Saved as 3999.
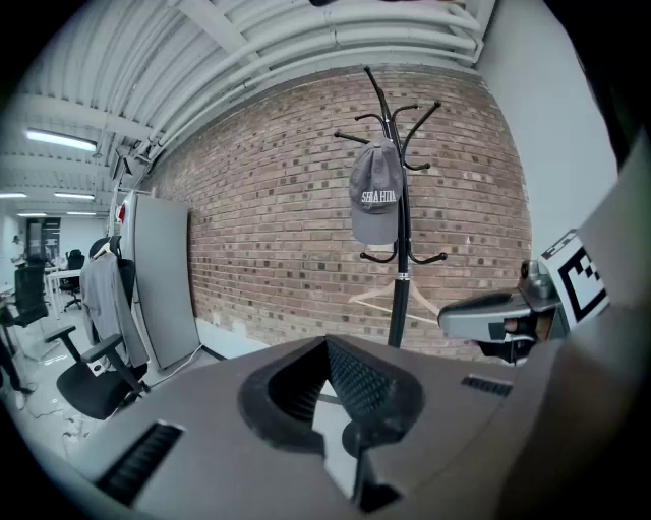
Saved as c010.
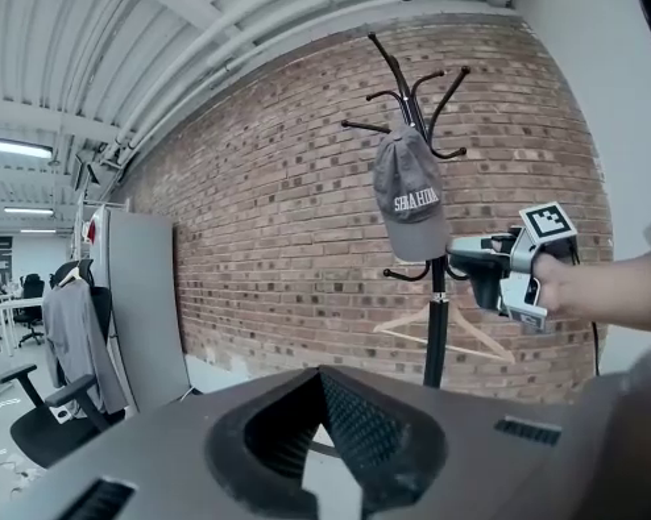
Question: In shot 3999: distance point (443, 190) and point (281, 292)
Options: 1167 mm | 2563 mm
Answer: 1167 mm

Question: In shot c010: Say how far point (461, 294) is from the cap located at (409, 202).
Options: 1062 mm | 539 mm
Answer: 539 mm

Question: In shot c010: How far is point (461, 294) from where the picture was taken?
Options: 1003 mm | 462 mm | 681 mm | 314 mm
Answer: 681 mm

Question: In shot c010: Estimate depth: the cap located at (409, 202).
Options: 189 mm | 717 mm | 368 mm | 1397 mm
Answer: 368 mm

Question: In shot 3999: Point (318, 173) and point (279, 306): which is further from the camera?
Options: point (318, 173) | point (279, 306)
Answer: point (279, 306)

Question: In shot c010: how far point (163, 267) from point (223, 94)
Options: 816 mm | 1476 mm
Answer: 1476 mm

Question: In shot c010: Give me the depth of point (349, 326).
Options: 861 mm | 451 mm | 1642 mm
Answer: 861 mm

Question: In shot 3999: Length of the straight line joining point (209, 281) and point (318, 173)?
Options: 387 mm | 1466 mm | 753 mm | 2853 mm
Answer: 1466 mm

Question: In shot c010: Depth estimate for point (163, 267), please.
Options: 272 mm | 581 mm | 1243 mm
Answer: 1243 mm

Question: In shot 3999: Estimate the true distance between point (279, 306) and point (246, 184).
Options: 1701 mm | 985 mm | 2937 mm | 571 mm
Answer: 985 mm

